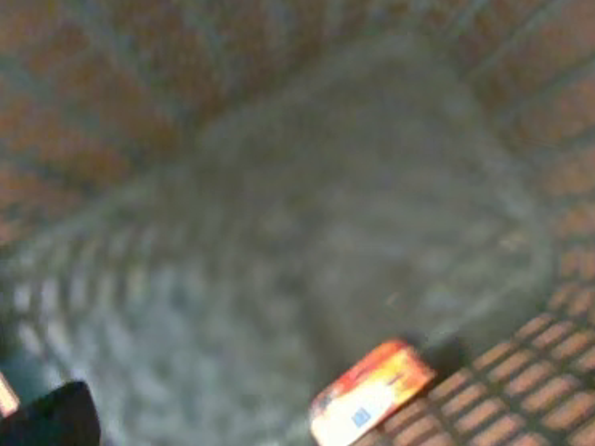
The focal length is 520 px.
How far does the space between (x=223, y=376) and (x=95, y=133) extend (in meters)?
0.178

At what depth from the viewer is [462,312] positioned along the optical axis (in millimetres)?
360

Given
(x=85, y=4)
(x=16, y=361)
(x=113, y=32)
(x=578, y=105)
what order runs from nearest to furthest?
1. (x=85, y=4)
2. (x=113, y=32)
3. (x=578, y=105)
4. (x=16, y=361)

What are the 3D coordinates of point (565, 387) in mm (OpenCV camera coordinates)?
(143, 88, 263)

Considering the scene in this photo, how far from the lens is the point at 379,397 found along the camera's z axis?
30.7 centimetres

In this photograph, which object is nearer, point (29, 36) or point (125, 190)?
point (29, 36)

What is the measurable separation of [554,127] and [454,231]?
0.101 meters

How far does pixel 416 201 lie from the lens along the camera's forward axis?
0.361 m

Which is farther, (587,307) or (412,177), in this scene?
(412,177)

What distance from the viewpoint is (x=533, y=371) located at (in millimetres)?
291

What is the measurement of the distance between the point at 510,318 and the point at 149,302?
0.816 ft

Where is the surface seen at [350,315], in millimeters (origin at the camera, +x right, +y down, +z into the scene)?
(38, 64, 361)

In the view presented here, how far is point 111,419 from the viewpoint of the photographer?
36.2cm

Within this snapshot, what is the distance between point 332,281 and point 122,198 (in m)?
0.151

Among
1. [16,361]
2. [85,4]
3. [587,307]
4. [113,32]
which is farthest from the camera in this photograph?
[16,361]

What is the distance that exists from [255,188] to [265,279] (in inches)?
2.47

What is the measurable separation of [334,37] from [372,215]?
121 millimetres

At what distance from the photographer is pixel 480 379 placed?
319 mm

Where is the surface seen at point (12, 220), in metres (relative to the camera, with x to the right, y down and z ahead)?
(-0.166, -0.001, 0.326)

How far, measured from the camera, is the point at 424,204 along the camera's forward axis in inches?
14.21

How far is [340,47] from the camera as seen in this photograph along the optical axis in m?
0.349

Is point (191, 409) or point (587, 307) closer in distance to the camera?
point (587, 307)

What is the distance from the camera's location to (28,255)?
1.174 ft
